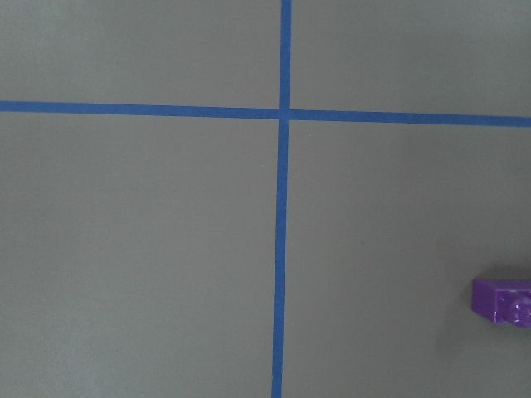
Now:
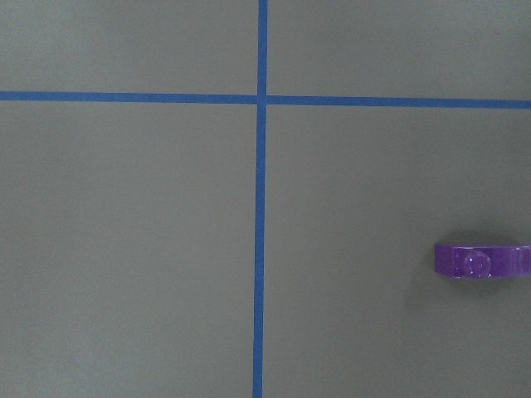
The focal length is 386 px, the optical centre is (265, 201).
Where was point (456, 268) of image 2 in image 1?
[499, 312]
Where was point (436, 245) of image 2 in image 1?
[475, 282]
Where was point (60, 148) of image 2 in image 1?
[59, 166]
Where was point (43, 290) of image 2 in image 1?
[42, 322]
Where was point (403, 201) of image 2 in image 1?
[440, 231]
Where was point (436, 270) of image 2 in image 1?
[474, 309]
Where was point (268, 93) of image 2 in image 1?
[291, 107]
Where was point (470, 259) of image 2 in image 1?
[517, 307]
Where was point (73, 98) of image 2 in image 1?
[72, 109]
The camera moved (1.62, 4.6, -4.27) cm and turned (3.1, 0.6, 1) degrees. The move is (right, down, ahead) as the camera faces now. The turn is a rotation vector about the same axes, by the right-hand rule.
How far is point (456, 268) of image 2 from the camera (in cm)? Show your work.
In image 1: (499, 312)
Lens distortion: small
Without the rotation = (499, 312) rotated by (-3.1, -0.6, -1) degrees = (500, 330)
Parallax in y = 330 - 268 = 62 px
Pixels from centre = 330 - 201 = 129 px
Depth = (focal length * move down - pixels from centre * move ahead) / parallax = (386 * 4.6 - 129 * (-4.27)) / 62 = (1775.6 - (-550.83)) / 62 = 2326.43 / 62 = 37.5 cm
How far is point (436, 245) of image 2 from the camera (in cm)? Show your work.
In image 1: (475, 282)
Lens distortion: small
Without the rotation = (475, 282) rotated by (-3.1, -0.6, -1) degrees = (474, 300)
Parallax in y = 300 - 245 = 55 px
Pixels from centre = 300 - 201 = 99 px
Depth = (focal length * move down - pixels from centre * move ahead) / parallax = (386 * 4.6 - 99 * (-4.27)) / 55 = (1775.6 - (-422.73)) / 55 = 2198.33 / 55 = 40.0 cm
